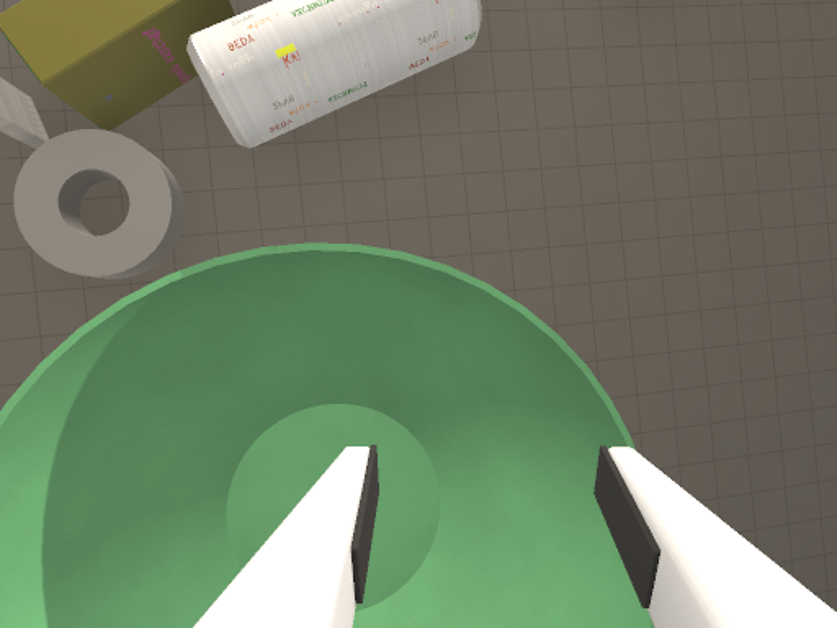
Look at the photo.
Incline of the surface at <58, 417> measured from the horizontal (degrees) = 63°
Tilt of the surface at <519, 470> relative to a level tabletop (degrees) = 44°
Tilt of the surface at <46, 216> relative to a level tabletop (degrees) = 0°
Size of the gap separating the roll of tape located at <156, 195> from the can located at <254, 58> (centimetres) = 4 centimeters
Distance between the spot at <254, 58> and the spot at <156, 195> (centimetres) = 8 centimeters
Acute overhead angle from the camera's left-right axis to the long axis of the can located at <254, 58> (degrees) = 27°
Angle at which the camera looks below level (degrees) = 83°
